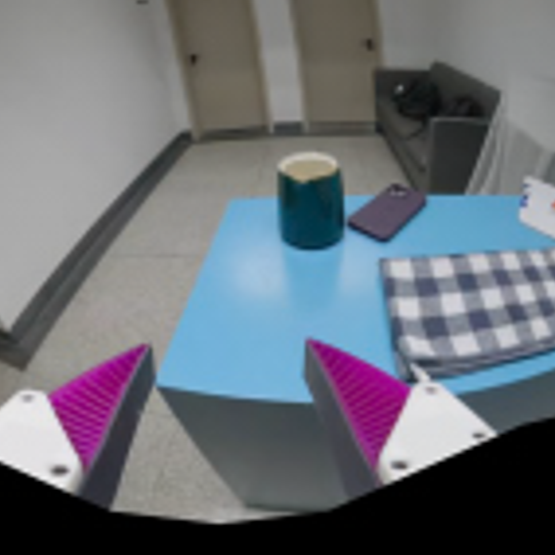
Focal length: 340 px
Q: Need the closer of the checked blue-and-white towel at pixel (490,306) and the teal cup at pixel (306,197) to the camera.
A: The checked blue-and-white towel is nearer.
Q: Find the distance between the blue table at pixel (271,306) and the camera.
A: Somewhere near 0.442 m.
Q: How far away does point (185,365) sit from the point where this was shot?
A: Looks like 0.378 m.
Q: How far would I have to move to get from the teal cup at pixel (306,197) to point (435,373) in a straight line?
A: Straight line: 0.287 m.
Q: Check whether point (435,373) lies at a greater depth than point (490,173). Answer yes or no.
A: No
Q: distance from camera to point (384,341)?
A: Close to 0.384 m.
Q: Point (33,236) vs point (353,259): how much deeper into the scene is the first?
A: I'd say 1.105 m.
